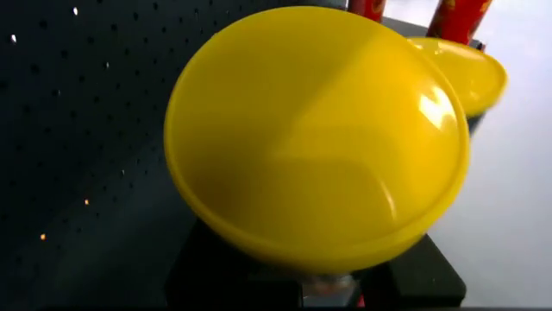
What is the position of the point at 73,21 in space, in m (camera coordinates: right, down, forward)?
(-0.175, -0.121, 0.236)

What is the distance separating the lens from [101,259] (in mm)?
311

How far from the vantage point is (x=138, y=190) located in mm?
364

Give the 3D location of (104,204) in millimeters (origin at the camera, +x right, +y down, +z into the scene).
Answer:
(-208, 52, 335)

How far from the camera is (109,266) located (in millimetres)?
306

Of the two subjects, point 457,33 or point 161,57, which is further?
point 457,33

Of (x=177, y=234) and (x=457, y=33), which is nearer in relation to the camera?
(x=177, y=234)

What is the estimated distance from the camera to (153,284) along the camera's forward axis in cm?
29.0

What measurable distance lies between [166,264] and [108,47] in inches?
9.07

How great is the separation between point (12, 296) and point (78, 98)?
0.218 meters

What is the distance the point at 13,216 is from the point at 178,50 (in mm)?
237

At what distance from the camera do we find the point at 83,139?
0.283 meters

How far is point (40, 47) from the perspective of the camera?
22.4cm

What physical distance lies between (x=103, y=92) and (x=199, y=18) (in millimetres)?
148

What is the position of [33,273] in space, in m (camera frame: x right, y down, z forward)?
(-0.261, 0.120, 0.296)

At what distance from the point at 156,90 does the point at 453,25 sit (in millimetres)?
435

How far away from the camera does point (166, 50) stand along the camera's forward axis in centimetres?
32.0

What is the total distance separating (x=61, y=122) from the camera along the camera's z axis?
25.9cm

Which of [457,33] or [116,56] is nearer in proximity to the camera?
[116,56]

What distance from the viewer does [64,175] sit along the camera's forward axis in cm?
28.1

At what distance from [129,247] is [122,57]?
20.9cm
